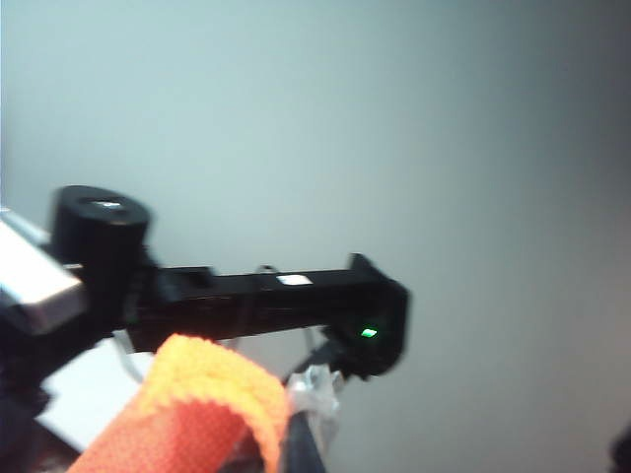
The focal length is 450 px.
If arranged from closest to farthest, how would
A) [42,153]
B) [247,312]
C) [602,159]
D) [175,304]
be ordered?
[175,304] < [247,312] < [602,159] < [42,153]

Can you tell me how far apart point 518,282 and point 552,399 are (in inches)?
7.78

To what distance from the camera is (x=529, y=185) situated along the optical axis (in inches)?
26.25

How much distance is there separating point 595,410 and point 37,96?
1.303 metres

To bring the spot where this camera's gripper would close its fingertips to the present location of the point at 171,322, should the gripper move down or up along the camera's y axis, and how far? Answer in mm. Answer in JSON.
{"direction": "down", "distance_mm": 27}

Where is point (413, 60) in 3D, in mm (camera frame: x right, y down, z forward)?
(139, -274, 694)

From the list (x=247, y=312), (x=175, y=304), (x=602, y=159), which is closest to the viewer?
(x=175, y=304)

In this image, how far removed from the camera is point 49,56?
3.367 feet

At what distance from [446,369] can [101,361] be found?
0.576 metres

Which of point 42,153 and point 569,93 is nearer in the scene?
point 569,93

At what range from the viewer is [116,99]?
37.79 inches

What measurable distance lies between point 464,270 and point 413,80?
0.313m

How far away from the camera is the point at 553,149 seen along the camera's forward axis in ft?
2.118

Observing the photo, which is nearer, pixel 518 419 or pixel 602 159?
pixel 602 159

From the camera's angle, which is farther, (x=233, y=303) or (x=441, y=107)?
(x=441, y=107)

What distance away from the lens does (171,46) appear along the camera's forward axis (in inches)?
34.35

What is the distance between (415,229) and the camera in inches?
29.23

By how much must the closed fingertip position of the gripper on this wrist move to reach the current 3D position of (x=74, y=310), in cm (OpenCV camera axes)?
(-14.1, 0.6, 17.6)

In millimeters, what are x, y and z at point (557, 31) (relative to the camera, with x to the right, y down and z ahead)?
(321, -284, 617)

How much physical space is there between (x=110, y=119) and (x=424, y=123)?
0.682m

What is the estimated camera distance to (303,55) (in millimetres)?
762

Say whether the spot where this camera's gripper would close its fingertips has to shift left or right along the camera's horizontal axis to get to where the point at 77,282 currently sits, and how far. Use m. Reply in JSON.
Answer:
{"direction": "left", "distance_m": 0.136}

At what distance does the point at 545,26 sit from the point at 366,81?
263 millimetres

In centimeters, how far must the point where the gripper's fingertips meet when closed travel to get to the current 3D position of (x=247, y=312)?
30.0

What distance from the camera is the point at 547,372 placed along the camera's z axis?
709mm

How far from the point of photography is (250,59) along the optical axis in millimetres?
804

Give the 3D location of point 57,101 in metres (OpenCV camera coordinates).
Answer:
(-0.615, -0.316, 1.039)
